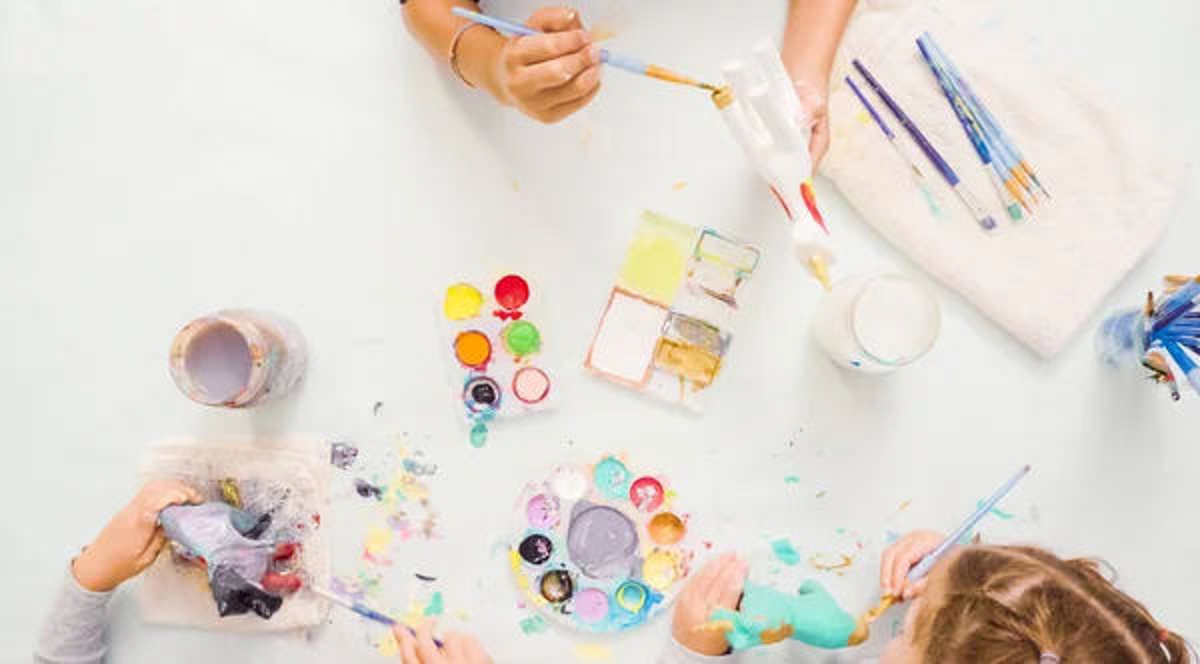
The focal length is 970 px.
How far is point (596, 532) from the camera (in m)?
0.880
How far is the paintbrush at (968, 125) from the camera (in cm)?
88.5
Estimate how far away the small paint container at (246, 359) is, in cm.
83.8
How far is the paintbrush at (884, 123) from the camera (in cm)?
88.9
